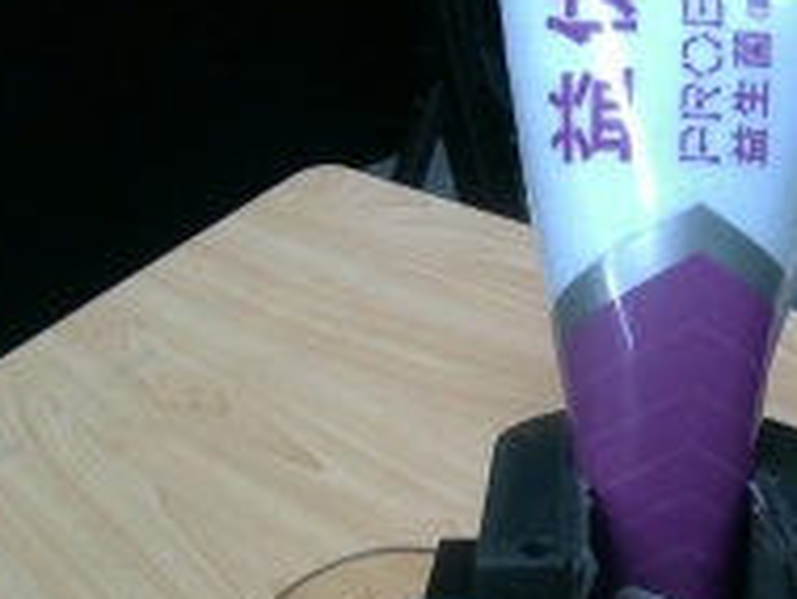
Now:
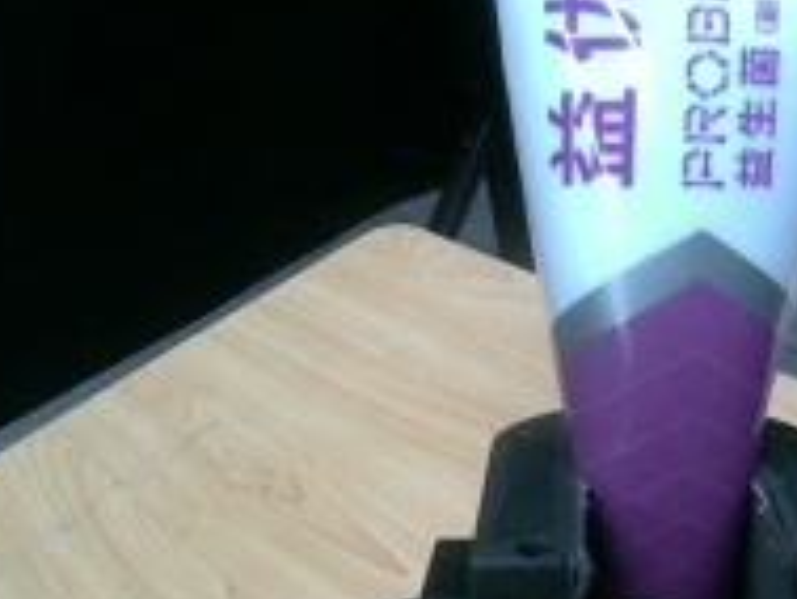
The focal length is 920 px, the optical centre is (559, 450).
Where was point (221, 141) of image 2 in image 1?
[170, 110]
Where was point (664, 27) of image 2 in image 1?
moved
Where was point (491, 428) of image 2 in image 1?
[404, 338]
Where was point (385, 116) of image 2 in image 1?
[336, 80]
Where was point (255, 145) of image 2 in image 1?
[205, 113]
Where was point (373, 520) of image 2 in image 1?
[293, 425]
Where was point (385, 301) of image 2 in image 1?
[311, 234]
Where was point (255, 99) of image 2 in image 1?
[201, 67]
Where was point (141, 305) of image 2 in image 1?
[101, 275]
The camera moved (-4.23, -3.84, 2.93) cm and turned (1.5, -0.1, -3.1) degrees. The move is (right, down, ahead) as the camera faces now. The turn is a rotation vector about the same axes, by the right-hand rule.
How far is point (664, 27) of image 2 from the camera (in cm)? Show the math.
Match in image 1: it moved, so can't triangulate
Depth by eye ≈ 7.3 cm
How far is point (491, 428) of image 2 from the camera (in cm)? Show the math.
Match in image 1: (404, 338)
Lens distortion: small
With the camera's turn undone = (404, 338) rotated by (-1.5, 0.1, 3.1) degrees = (412, 354)
Disparity in x = 412 - 491 = -79 px
Pixels from centre = 412 - 559 = -147 px
Depth = (focal length * move right - pixels from centre * move ahead) / disparity = (920 * (-4.23) - (-147) * 2.93) / (-79) = (-3891.6 - (-430.71)) / (-79) = -3460.89 / (-79) = 43.8 cm
